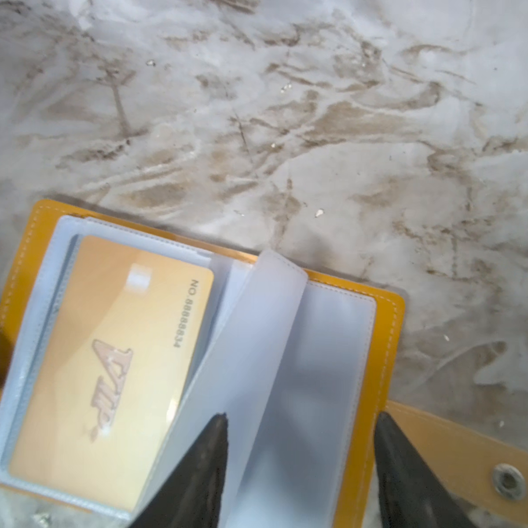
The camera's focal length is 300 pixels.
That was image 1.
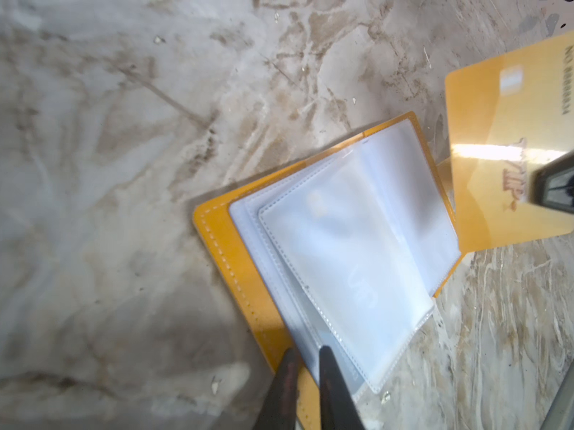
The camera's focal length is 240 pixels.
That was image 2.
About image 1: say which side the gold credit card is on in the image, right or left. left
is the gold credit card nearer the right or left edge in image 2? right
